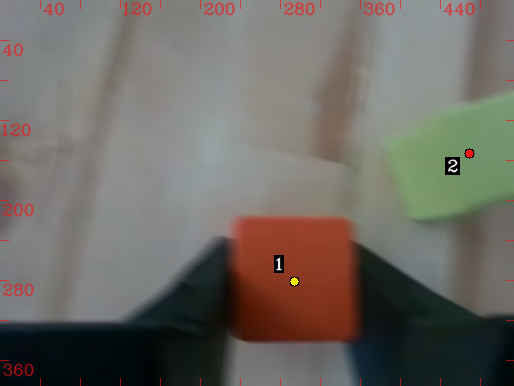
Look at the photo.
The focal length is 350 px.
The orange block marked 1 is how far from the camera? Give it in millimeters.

The camera is 84 mm from the orange block marked 1.

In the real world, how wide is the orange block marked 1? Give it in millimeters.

30 mm, roughly.

